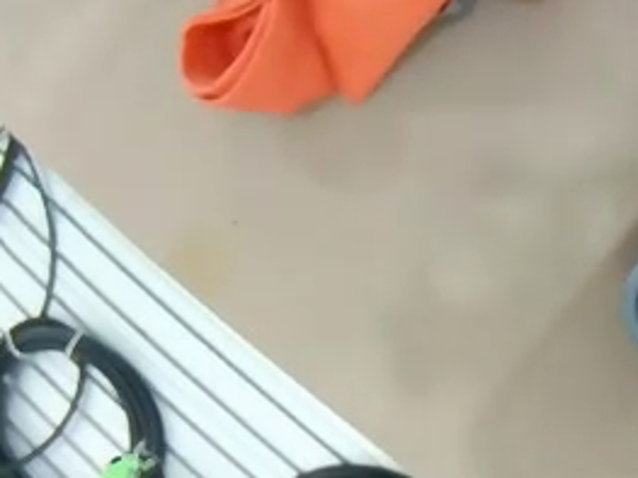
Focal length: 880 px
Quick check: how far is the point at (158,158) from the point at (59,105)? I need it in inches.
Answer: 3.2 inches
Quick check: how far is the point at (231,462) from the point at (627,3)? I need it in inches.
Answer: 17.6 inches
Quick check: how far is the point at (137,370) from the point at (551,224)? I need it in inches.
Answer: 14.6 inches
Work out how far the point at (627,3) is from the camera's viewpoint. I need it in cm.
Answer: 45.7 centimetres
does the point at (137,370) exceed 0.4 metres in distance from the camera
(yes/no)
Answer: Yes
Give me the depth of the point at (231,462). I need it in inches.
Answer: 26.8 inches
